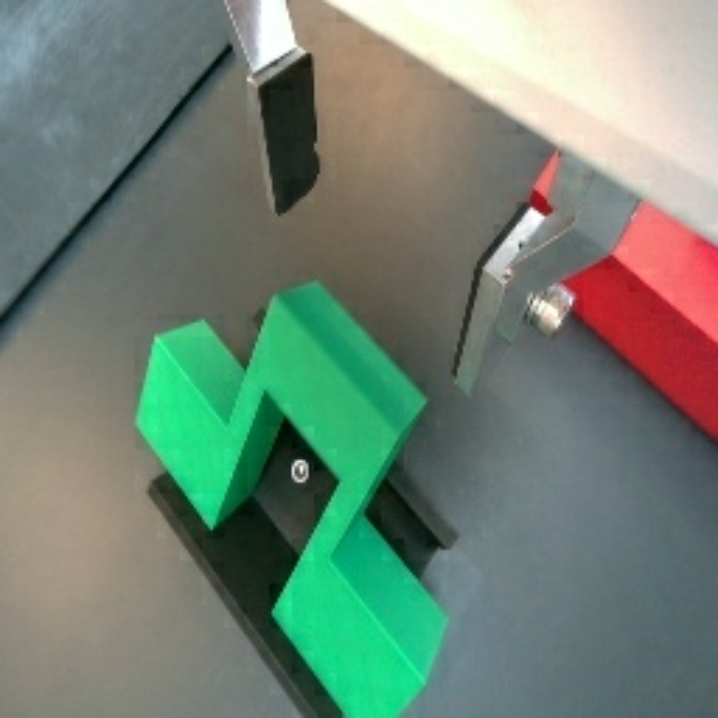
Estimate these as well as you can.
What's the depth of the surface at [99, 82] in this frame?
27.4 centimeters
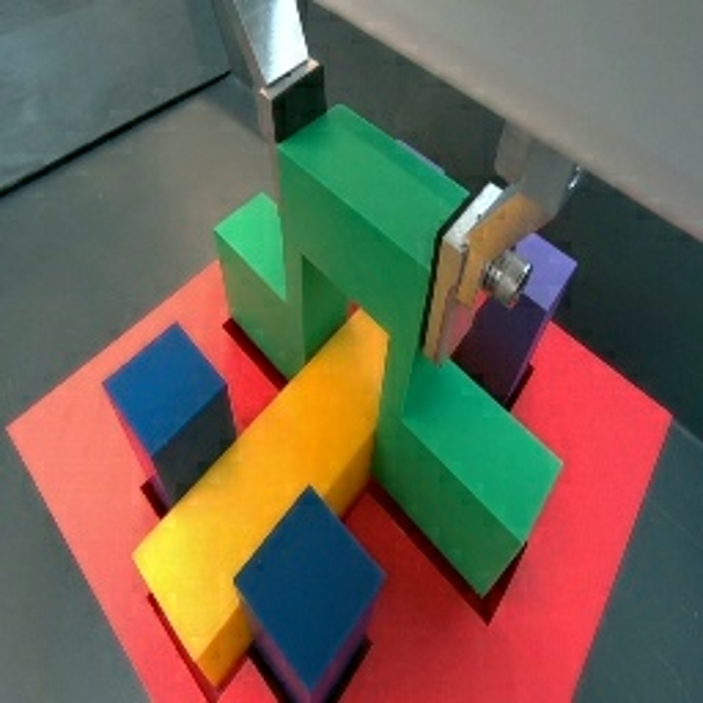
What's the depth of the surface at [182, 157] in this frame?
38.3 centimeters
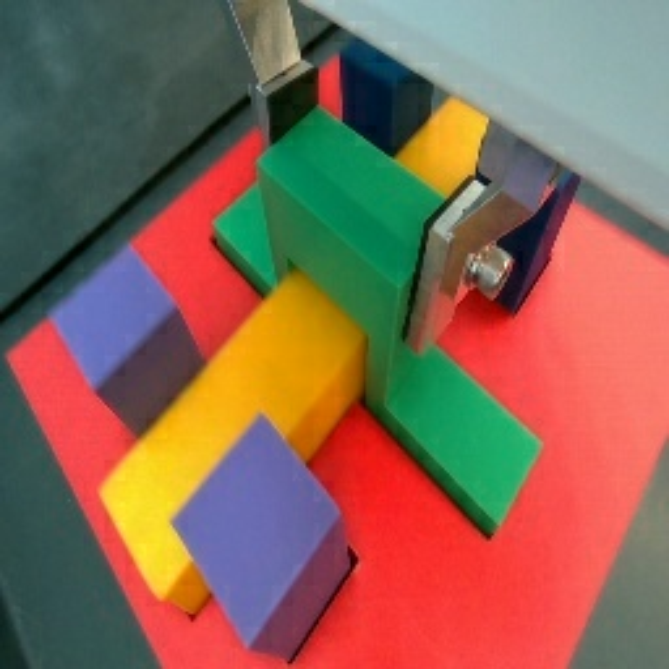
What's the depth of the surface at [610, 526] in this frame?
14.0 centimeters
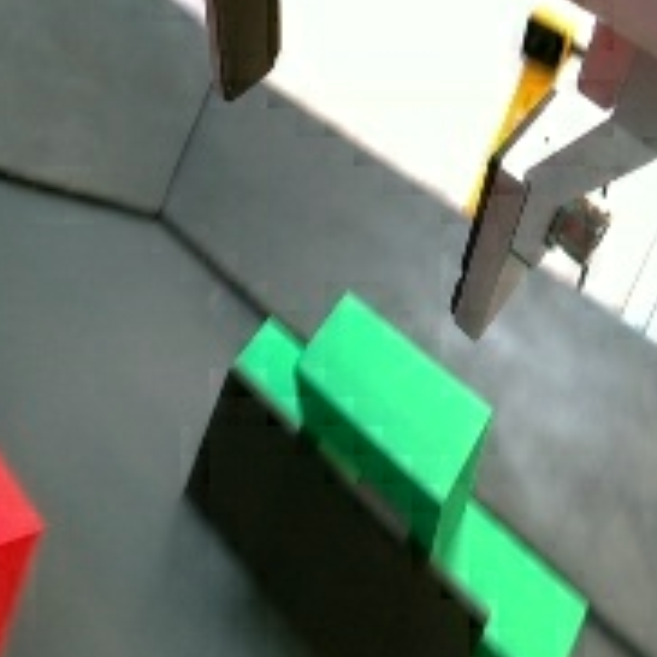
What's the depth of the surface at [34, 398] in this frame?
23.6 centimeters
